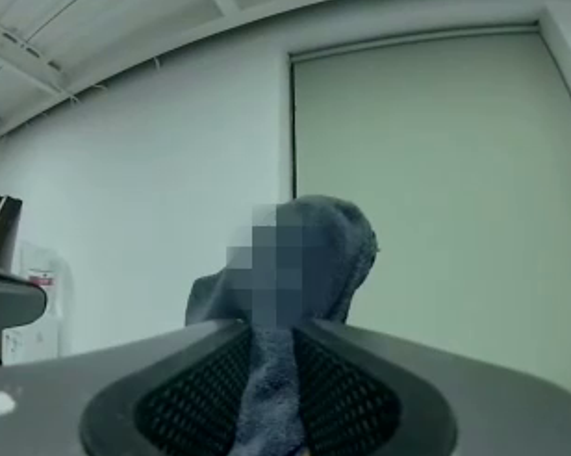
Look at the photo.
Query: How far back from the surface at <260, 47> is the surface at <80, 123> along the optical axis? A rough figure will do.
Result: Estimated 52 cm.
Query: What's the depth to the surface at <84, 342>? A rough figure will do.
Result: It's 149 cm away.
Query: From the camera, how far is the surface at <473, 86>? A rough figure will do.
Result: The depth is 111 cm.
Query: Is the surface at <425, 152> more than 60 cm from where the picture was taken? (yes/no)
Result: Yes
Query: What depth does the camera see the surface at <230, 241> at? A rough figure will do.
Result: Roughly 125 cm.
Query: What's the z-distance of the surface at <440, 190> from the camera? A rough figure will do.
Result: Somewhere near 114 cm.
